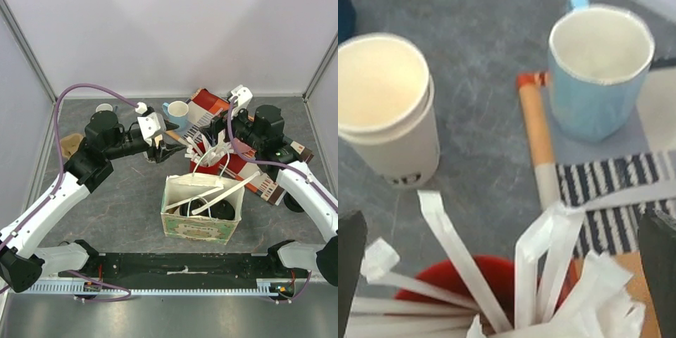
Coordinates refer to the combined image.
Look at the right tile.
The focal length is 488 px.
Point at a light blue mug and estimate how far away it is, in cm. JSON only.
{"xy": [600, 68], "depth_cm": 45.6}
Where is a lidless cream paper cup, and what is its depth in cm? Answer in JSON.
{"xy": [377, 112], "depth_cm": 43.0}
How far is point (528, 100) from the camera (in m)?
0.491
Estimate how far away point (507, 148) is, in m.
0.478
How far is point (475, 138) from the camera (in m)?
0.485
